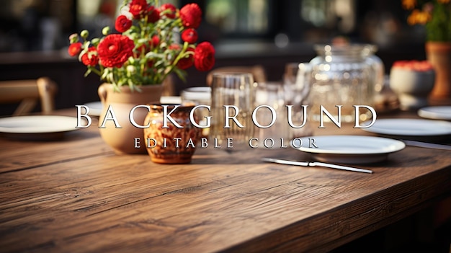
How far off is the glass tumbler at [232, 109] from whoever took this picture in feet? Digits only. 6.4
Between the glass jar with lid at [341, 82] and pixel [42, 88], what's the distance in feet? Digits only. 2.3
How far does pixel [42, 88] lie from the point of view of this shot in feet? Digits only. 8.0
Identify the one closer to the camera: the glass jar with lid at [341, 82] or the silver knife at [315, 164]. silver knife
What's the front-to-back distance from pixel [50, 202] to the white plate at [351, 148], relative to the camera in feet? Digits only. 1.1
